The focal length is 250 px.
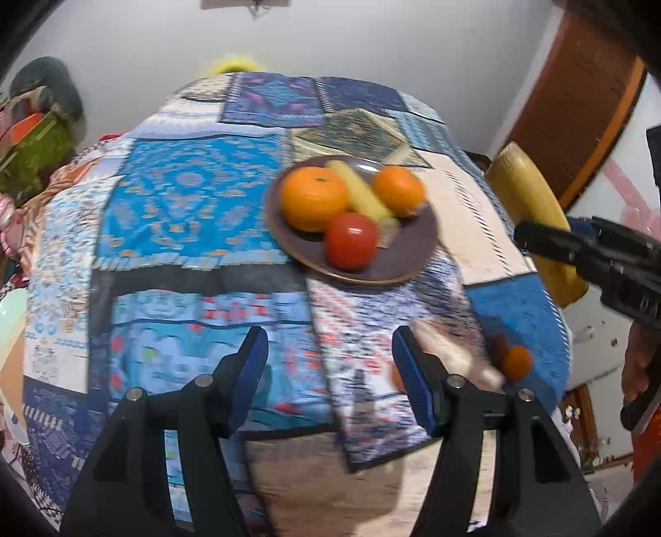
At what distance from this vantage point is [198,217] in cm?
23.0

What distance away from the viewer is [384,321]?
0.692 ft

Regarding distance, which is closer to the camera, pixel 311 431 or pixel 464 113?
pixel 311 431

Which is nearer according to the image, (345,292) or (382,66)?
(345,292)

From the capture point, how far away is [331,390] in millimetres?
168

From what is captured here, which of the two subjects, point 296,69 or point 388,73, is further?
point 388,73

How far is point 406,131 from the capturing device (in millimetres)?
456

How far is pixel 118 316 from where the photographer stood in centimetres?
16.0

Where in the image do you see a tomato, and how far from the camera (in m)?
[351,241], 0.201 m

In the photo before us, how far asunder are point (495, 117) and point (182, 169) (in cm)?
222.2

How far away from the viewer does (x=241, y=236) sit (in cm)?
22.8

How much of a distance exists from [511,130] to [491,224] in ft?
6.567

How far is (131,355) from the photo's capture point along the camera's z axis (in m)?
0.145

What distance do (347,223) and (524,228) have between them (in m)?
0.134

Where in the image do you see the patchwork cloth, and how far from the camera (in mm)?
(186, 198), 237 mm

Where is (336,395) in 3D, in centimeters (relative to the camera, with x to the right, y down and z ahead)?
(0.4, 9.3, 16.6)

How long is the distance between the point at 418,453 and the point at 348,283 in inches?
6.19

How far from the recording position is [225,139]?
33.2 cm

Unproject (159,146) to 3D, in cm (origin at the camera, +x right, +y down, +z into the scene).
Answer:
(-26.4, -18.4, 29.1)
